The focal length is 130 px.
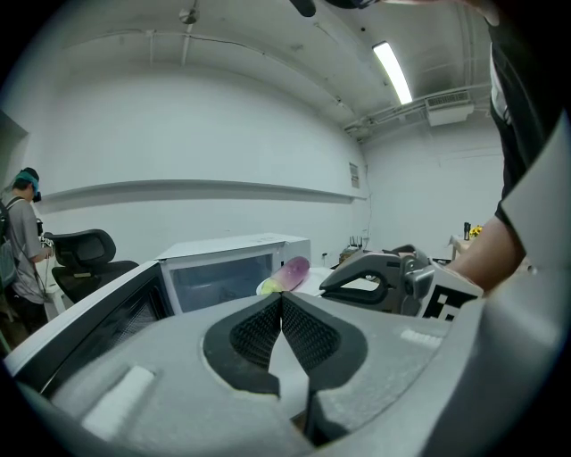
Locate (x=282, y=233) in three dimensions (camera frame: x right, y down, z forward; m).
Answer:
(-0.006, 0.088, 1.790)

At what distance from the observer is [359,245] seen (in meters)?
2.682

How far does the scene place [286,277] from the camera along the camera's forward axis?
0.650 ft

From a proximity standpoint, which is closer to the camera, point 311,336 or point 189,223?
point 311,336

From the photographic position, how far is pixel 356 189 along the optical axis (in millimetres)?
2724

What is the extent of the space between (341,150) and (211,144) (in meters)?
2.396

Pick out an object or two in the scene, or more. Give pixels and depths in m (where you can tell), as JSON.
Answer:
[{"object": "eggplant", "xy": [289, 272], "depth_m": 0.206}, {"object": "person", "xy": [20, 246]}]

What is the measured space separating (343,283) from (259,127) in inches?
70.94

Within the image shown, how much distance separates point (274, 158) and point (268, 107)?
2.525 ft

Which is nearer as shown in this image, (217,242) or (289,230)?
(217,242)

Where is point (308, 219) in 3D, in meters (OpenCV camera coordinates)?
(0.394, -0.119, 2.058)

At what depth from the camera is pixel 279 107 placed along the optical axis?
1.542m

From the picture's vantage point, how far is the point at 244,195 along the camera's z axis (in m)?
1.482

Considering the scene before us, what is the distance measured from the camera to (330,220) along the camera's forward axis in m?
2.394

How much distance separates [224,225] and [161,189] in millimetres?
725

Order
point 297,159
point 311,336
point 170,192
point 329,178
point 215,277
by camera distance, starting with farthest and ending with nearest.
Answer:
1. point 329,178
2. point 297,159
3. point 170,192
4. point 215,277
5. point 311,336

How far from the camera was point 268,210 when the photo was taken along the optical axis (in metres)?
1.661

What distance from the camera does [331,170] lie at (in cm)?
217.2
